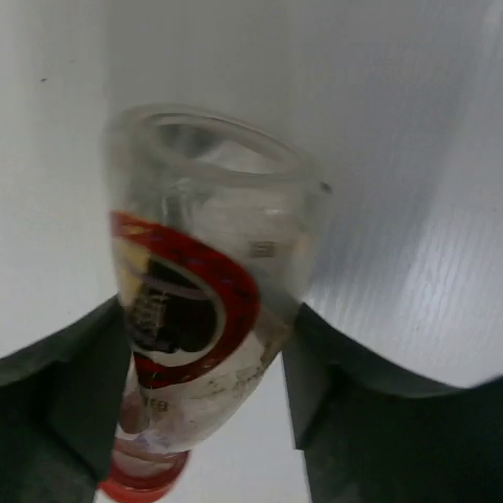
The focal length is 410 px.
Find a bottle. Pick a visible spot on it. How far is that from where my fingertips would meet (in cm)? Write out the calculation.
Where the fingertips would meet: at (206, 301), depth ≈ 14.9 cm
Bottle: at (203, 267), depth ≈ 10.0 cm
Ahead = object depth - fingertip depth = 10.0 - 14.9 = -4.9 cm
Right of the fingertips ≈ 0.1 cm
Down from the fingertips ≈ -1.4 cm
Total distance = √(ahead² + right² + down²) = √((-4.9)² + 0.1² + (-1.4)²) = 5.1 cm
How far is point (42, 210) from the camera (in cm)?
15.7
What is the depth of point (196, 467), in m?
0.214
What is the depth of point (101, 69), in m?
0.130
